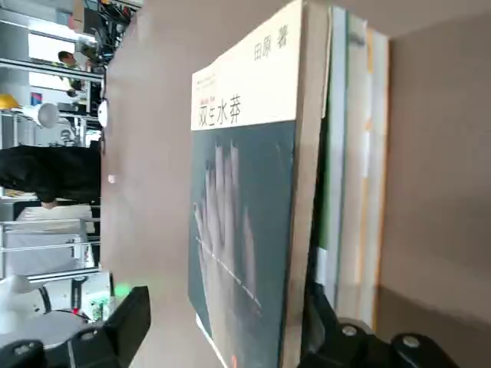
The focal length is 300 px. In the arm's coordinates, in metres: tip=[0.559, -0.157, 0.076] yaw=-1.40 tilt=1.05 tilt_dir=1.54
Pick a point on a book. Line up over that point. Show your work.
Book: pixel (245, 222)
Spot straight below the gripper: (255, 285)
Gap right in the image ≈ -0.010 m
Gap up in the image ≈ 0.034 m
Image right, in the arm's axes = (cos(yaw), sin(yaw)) = (cos(-1.40), sin(-1.40)) = (0.170, -0.985)
Image up, in the arm's axes = (-sin(yaw), cos(yaw)) = (0.985, 0.170)
Move = gap right × image right + gap up × image up = -0.010 × (0.170, -0.985) + 0.034 × (0.985, 0.170) = (0.032, 0.016) m
New position = tip + move = (0.559, -0.157) + (0.032, 0.016) = (0.591, -0.141) m
Distance to move = √(0.032² + 0.016²) = 0.036 m
Lined up before moving (within 0.02 m)? 0.036 ≥ 0.02, so no
